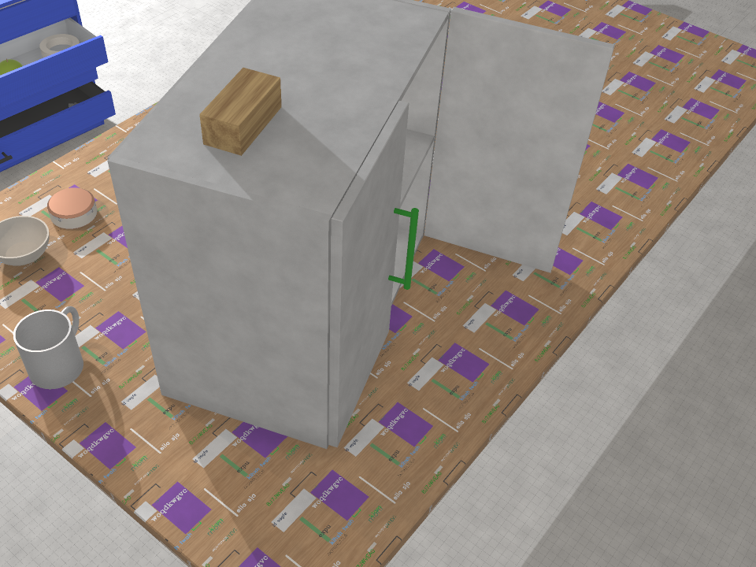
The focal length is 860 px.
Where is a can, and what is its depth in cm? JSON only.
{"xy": [72, 208], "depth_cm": 158.9}
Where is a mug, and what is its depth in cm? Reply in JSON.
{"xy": [45, 335], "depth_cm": 138.0}
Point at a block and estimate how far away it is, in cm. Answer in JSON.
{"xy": [241, 111], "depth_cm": 102.1}
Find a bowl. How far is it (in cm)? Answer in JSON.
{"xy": [22, 239], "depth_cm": 156.6}
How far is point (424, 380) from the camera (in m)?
1.401
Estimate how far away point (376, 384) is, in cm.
139.1
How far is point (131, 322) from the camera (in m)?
1.456
